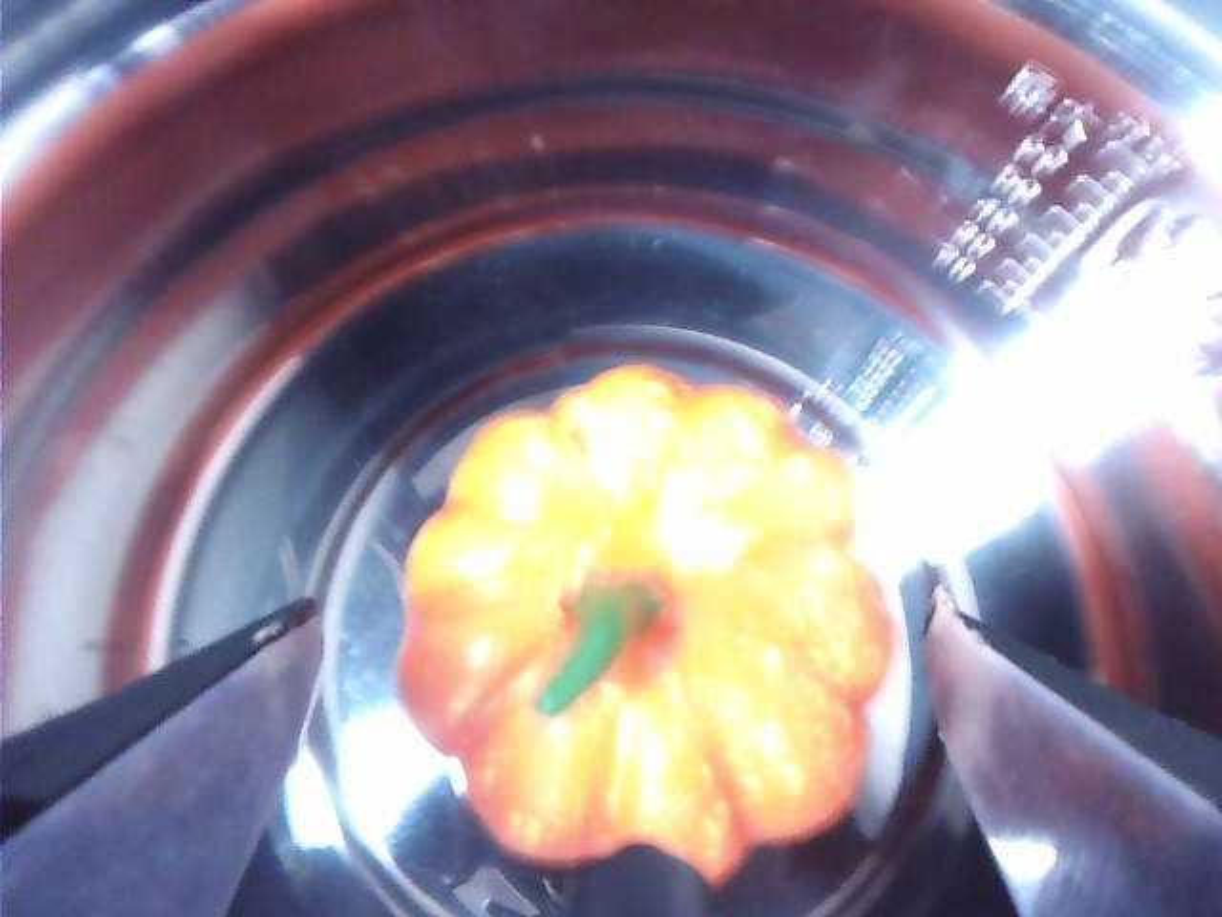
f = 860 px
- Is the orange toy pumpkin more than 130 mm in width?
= no
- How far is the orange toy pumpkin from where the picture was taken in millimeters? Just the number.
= 110
